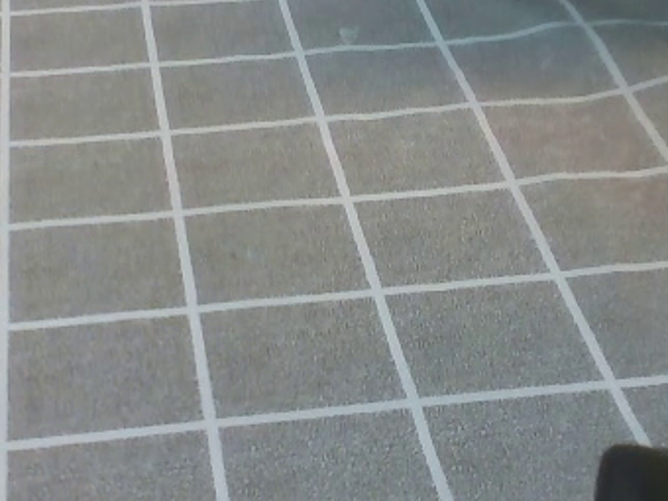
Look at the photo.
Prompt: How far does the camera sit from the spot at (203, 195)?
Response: 0.336 meters.

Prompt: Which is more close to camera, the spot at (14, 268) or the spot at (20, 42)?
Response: The spot at (14, 268).

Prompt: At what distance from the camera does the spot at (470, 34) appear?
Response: 0.407 meters.

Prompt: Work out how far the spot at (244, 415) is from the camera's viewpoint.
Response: 0.275 meters.

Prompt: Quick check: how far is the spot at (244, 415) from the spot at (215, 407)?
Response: 0.007 meters.

